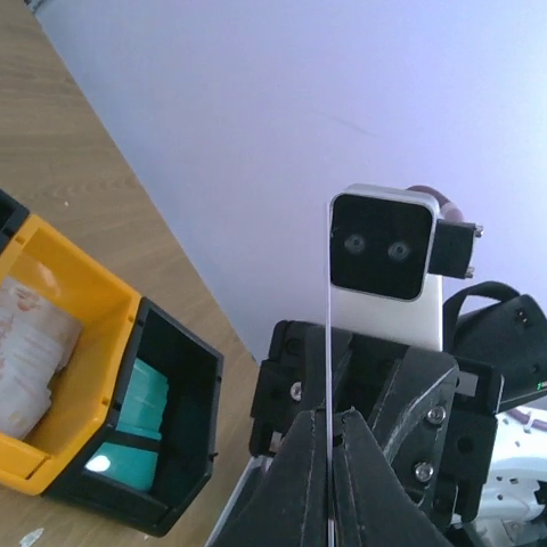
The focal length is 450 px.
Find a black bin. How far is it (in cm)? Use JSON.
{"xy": [190, 365], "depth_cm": 49.3}
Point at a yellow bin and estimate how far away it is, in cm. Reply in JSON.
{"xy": [41, 259], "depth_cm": 38.6}
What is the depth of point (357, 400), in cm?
18.0
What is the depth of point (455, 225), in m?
0.18
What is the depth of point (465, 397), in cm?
18.8
